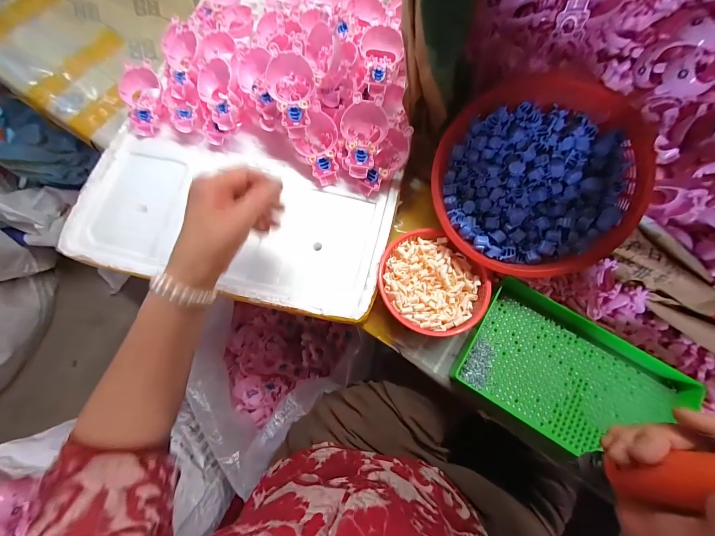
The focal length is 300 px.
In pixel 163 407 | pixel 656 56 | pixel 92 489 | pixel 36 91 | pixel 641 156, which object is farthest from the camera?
pixel 36 91

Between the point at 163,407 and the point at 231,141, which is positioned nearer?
the point at 163,407

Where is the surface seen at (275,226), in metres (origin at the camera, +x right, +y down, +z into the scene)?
(-0.093, -0.046, 0.340)

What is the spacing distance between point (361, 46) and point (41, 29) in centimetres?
67.0

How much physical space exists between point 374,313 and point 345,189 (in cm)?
18.0

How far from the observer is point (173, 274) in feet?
0.85

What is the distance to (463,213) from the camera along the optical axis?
38.2 centimetres

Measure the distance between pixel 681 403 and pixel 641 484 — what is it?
0.22 metres

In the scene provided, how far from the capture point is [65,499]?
219mm

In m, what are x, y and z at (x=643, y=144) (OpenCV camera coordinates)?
(0.304, -0.131, 0.320)

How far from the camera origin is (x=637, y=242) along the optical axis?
14.33 inches

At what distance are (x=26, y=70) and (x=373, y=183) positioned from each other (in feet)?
2.35

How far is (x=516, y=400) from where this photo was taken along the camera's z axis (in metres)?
0.36

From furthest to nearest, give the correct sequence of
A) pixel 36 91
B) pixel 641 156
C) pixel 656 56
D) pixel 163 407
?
pixel 36 91 → pixel 656 56 → pixel 641 156 → pixel 163 407

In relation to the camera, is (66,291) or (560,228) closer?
(560,228)

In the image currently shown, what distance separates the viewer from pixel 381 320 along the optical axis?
1.314 ft

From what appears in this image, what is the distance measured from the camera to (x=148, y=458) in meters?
0.27

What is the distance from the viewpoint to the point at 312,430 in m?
0.45

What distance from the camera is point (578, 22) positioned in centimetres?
41.4

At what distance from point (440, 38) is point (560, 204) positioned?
23.0cm

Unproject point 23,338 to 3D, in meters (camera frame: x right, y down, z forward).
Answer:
(-1.036, 0.220, 0.936)

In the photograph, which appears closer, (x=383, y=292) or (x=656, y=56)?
(x=383, y=292)

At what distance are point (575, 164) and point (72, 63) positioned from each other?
86.8 centimetres
